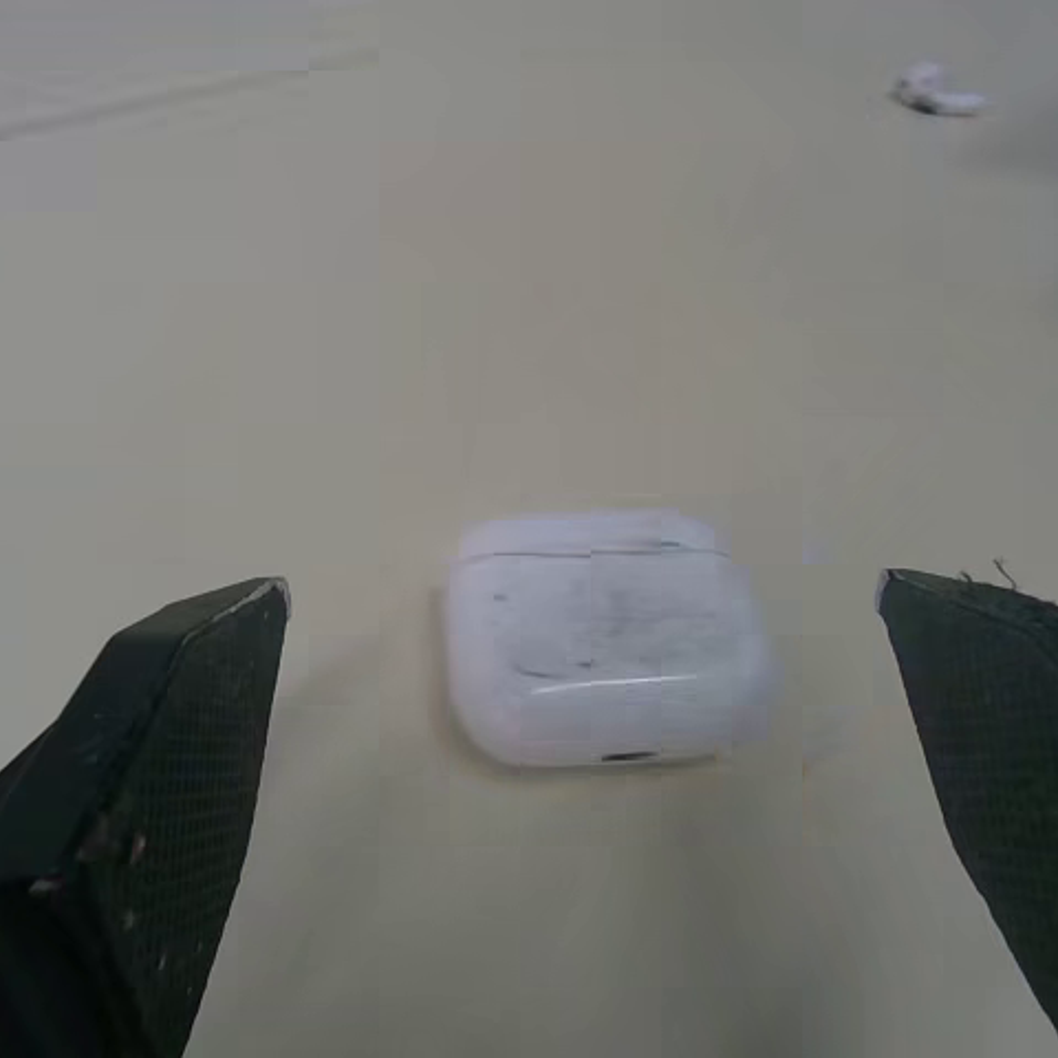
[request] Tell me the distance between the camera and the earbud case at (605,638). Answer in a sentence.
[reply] From the lens, the earbud case at (605,638) is about 13.2 centimetres away.
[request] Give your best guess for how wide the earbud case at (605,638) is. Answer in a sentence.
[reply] In reality, the earbud case at (605,638) is 5.0 centimetres wide.
